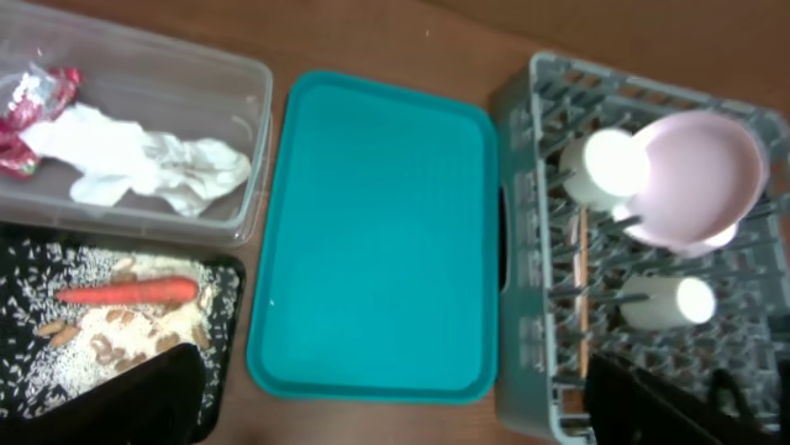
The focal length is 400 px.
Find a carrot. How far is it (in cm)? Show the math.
Position in the image: (125, 293)
Edges: (62, 289), (198, 289)
Size in the image = 198 - 62 = 136 px
Physical size ≈ 13.2 cm
Depth = focal length × physical size / size in the image = 400 × 13.2 / 136 = 38.8 cm
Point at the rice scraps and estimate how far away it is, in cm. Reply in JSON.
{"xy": [62, 360], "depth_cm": 39.5}
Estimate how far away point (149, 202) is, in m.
0.450
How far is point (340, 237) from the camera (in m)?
0.510
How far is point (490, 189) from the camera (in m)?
0.581
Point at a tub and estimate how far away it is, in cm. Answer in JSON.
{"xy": [187, 74], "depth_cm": 45.5}
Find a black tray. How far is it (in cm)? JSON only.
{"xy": [232, 324], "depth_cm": 44.5}
